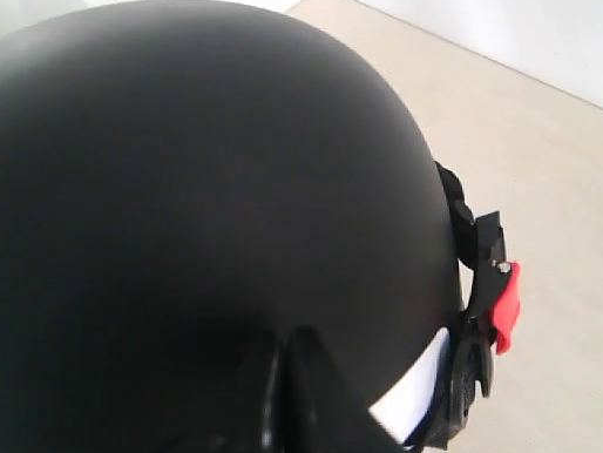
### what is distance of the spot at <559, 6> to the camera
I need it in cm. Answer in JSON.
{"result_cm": 56.3}

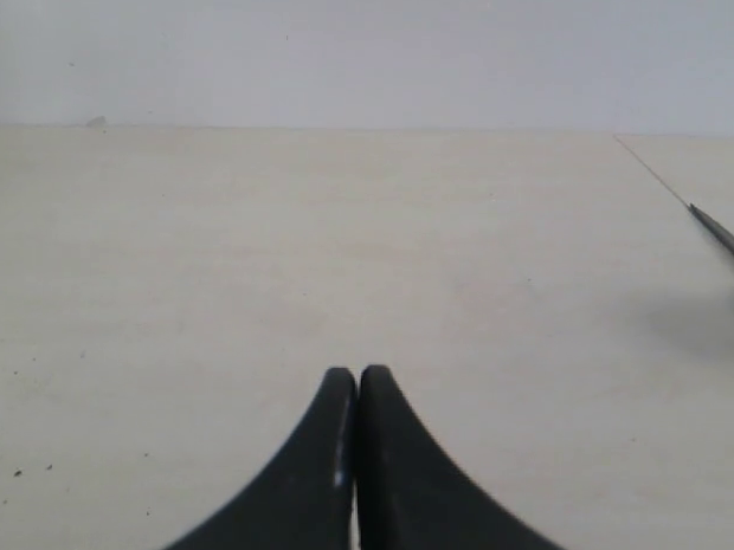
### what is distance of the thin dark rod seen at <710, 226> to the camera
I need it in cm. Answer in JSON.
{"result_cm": 51.0}

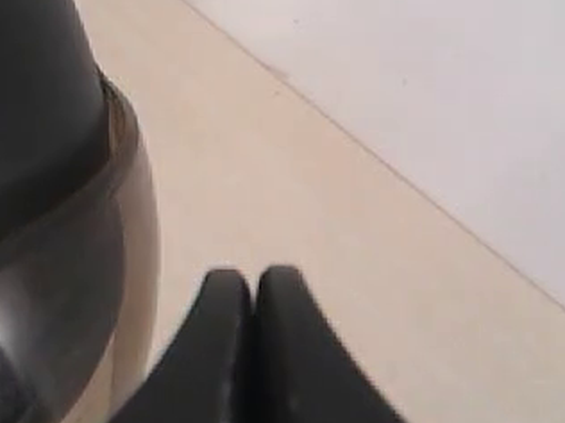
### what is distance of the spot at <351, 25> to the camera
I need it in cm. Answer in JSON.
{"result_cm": 66.6}

